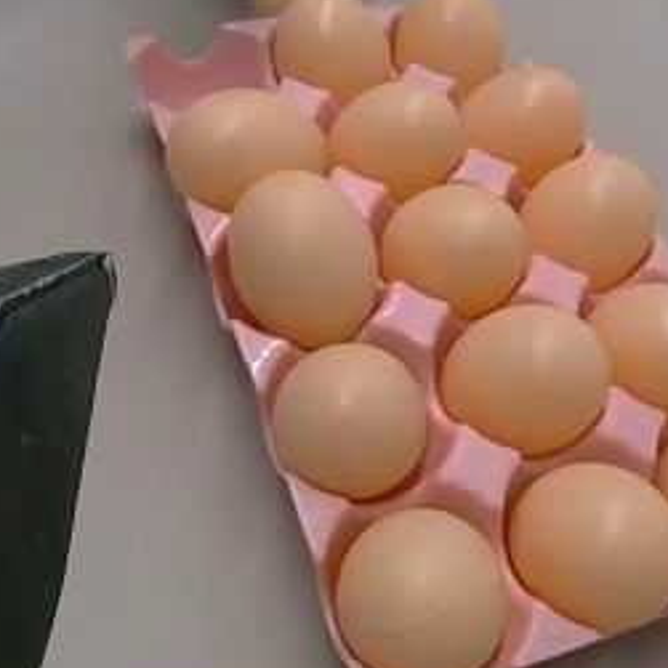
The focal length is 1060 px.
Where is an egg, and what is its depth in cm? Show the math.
Position in the image: (600, 552)
Edge pixels: (565, 612), (634, 474)
Size in pixels = √((634 - 565)² + (612 - 474)²) = 154 px
Real size ≈ 3.6 cm
Depth = focal length · real size / size in pixels = 1060 · 3.6 / 154 = 24.8 cm
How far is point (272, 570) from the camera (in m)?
0.266
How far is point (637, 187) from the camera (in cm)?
32.2
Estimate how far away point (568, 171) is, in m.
0.324
